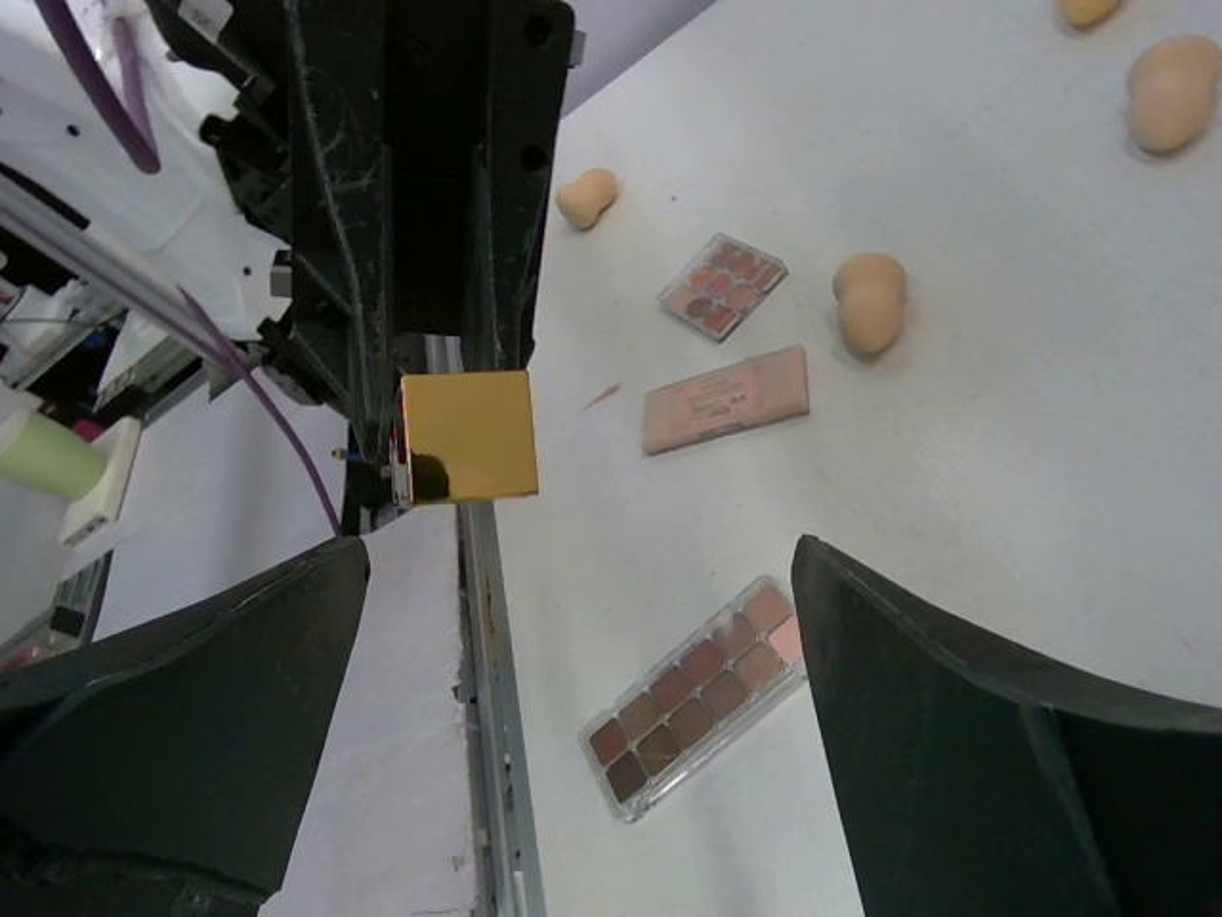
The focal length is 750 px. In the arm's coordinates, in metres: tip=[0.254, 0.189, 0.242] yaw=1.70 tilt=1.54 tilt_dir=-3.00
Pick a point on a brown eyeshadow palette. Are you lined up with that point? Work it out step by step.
Brown eyeshadow palette: pixel (736, 667)
Going straight down, the gripper lands at: (580, 552)
Error right in the picture ≈ -0.054 m, after correcting for the viewing angle (in raw pixels, the point is right of the landing spot)
Error up in the picture ≈ 0.067 m, after correcting for the viewing angle (in raw pixels, the point is below the landing spot)
Picture right, in the arm's axes = (cos(yaw), sin(yaw)) = (cos(1.70), sin(1.70)) = (-0.129, 0.992)
Picture up, in the arm's axes = (-sin(yaw), cos(yaw)) = (-0.992, -0.129)
Move = error right × picture right + error up × picture up = -0.054 × (-0.129, 0.992) + 0.067 × (-0.992, -0.129) = (-0.059, -0.062) m
Target = tip + move = (0.254, 0.189) + (-0.059, -0.062) = (0.195, 0.127) m
Length of the move = √((-0.059)² + (-0.062)²) = 0.086 m
Lined up (within 0.02 m)? 0.086 ≥ 0.02, so no
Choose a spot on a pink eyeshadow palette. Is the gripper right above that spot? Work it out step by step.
Pink eyeshadow palette: pixel (732, 276)
Going straight down, the gripper lands at: (580, 552)
Error right in the picture ≈ -0.024 m, after correcting for the viewing angle (in raw pixels, the point is right of the landing spot)
Error up in the picture ≈ 0.336 m
Picture right, in the arm's axes = (cos(yaw), sin(yaw)) = (cos(1.70), sin(1.70)) = (-0.129, 0.992)
Picture up, in the arm's axes = (-sin(yaw), cos(yaw)) = (-0.992, -0.129)
Move = error right × picture right + error up × picture up = -0.024 × (-0.129, 0.992) + 0.336 × (-0.992, -0.129) = (-0.330, -0.067) m
Target = tip + move = (0.254, 0.189) + (-0.330, -0.067) = (-0.076, 0.122) m
Length of the move = √((-0.330)² + (-0.067)²) = 0.337 m
Lined up (within 0.02 m)? 0.337 ≥ 0.02, so no
